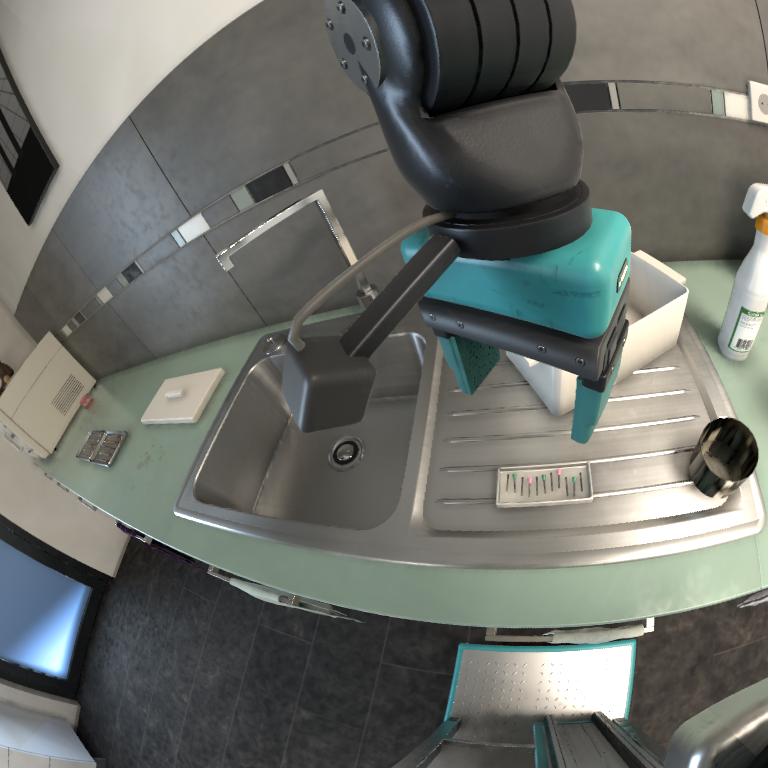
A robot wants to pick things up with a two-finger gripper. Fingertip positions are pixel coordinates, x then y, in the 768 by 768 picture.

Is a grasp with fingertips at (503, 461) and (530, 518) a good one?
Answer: Yes

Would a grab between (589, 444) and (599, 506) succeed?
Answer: No

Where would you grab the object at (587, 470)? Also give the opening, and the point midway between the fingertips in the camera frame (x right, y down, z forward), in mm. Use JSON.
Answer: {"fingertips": [[543, 460], [545, 515]], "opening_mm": 72, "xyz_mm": [189, 121, 360]}

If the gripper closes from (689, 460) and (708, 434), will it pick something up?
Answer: No

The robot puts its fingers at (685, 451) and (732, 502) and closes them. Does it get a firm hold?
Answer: Yes

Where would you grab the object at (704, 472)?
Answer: [[682, 453], [729, 505]]

